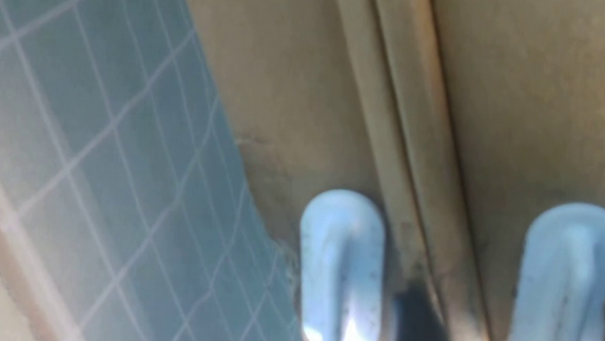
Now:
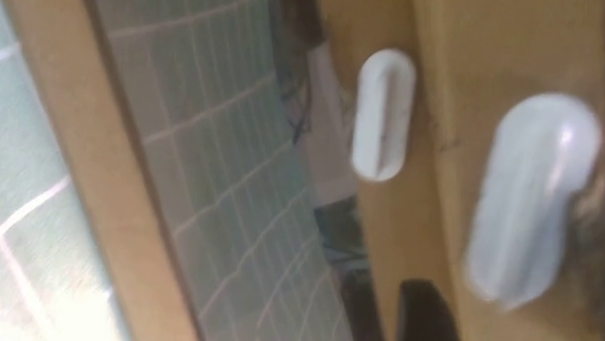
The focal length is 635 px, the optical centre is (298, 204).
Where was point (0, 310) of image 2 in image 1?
out of view
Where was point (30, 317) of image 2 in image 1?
out of view
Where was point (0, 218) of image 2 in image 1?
out of view
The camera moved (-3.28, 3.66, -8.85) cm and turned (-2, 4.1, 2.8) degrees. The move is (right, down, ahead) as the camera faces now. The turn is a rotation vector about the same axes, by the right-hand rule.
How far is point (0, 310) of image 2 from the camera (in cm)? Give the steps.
Match in image 1: out of view, so can't triangulate
Depth by eye ≈ 21.0 cm
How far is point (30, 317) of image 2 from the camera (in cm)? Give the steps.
Match in image 1: out of view, so can't triangulate
Depth by eye ≈ 22.1 cm
